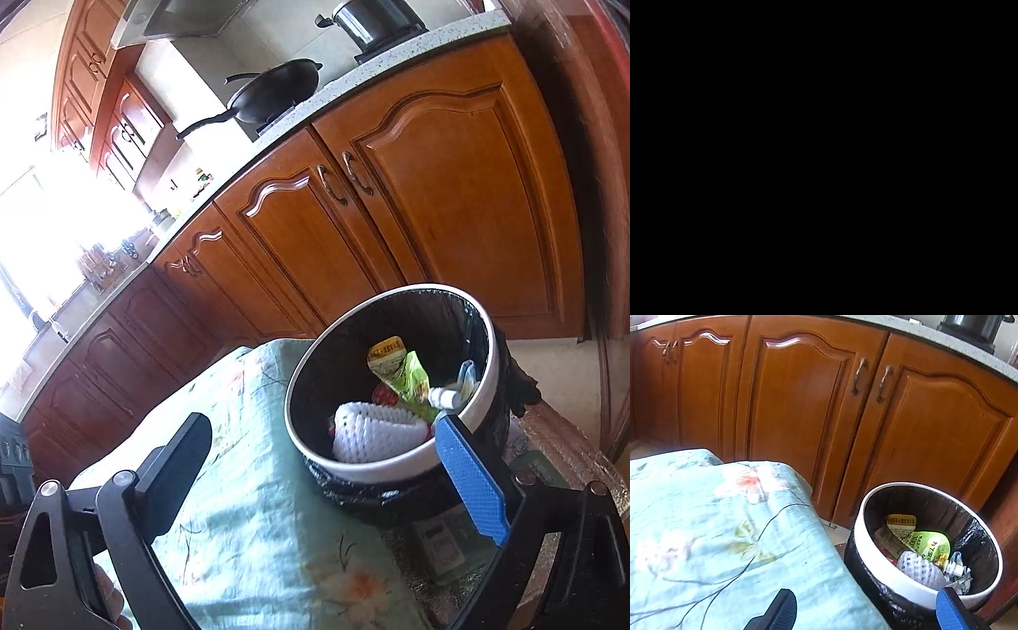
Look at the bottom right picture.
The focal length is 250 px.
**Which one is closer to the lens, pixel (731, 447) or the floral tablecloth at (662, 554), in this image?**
The floral tablecloth at (662, 554)

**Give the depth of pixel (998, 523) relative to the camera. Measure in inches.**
25.0 in

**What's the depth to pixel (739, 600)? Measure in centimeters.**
18.5 cm

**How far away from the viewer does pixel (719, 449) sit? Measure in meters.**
0.952 m

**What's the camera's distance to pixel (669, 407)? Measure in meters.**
0.998 m

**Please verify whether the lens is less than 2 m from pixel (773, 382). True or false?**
True

